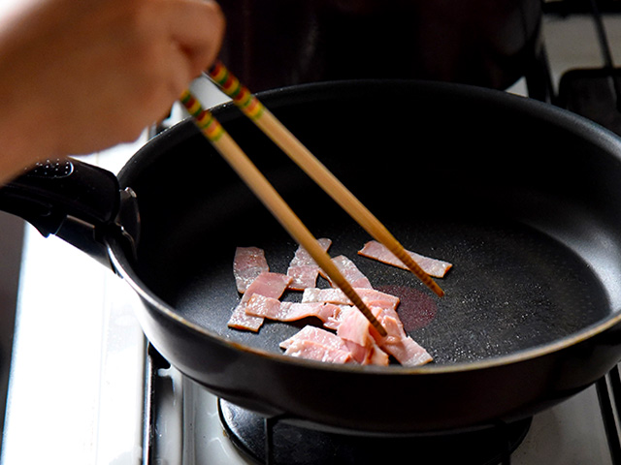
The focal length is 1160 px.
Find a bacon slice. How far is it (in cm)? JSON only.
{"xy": [344, 299], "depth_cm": 59.4}
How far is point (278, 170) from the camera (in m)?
0.664
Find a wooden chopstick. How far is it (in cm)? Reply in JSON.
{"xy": [272, 200], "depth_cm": 51.3}
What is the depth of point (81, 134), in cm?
44.5
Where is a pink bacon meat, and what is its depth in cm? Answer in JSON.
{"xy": [287, 309], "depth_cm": 59.0}
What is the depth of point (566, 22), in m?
0.797
